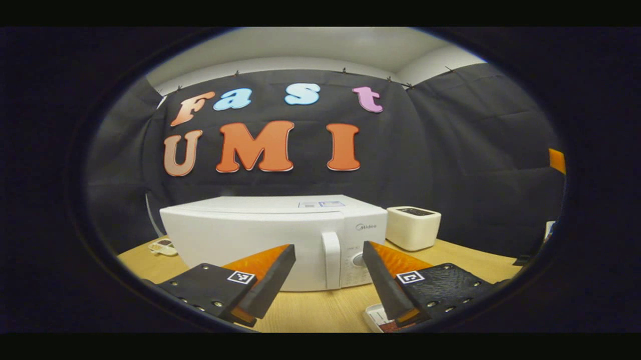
Now find how far the spot at (344, 284) is from the spot at (272, 90).
A) 50.9 cm
B) 12.3 cm
C) 25.0 cm
D) 103.8 cm
Answer: D
How far back from the lens is the spot at (421, 219)?
A) 41.5 cm
B) 79.7 cm
Answer: A
Quick one: depth of the spot at (208, 108)?
A) 45.5 cm
B) 68.8 cm
Answer: B
How far from the spot at (329, 282) is the spot at (436, 125)?
A) 74.0 cm
B) 113.4 cm
C) 173.9 cm
Answer: B
Need depth of the spot at (329, 282) from the camera.
A) 10.9 cm
B) 22.9 cm
Answer: B
